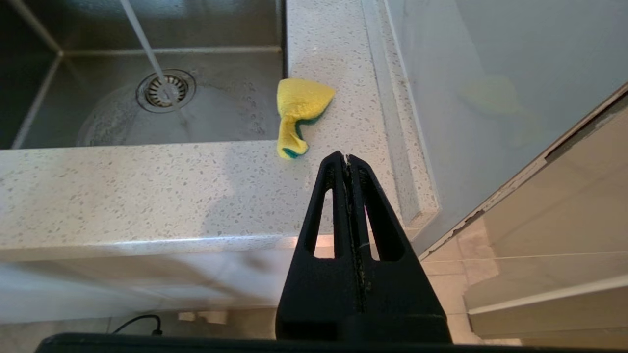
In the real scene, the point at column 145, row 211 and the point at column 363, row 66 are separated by 301 mm, point to point.
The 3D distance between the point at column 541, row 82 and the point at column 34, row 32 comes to 808 mm.
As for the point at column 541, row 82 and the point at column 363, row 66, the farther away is the point at column 363, row 66.
